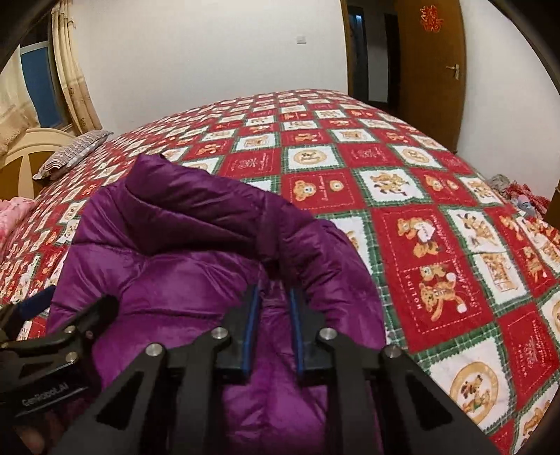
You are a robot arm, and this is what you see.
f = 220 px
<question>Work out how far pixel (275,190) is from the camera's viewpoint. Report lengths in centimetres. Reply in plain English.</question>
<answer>From the viewpoint of this photo, pixel (275,190) is 25.8 centimetres away.</answer>
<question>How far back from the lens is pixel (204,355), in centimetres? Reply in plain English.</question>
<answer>In this image, the depth of pixel (204,355) is roughly 6.1 centimetres.</answer>
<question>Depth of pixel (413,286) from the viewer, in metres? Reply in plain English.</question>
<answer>Pixel (413,286) is at a depth of 0.141 metres.</answer>
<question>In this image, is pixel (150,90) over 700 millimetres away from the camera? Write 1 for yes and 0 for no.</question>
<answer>1</answer>
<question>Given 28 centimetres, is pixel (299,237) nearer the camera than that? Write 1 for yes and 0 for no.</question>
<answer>1</answer>
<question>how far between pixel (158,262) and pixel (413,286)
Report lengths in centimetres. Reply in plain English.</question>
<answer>The distance of pixel (158,262) from pixel (413,286) is about 18.7 centimetres.</answer>
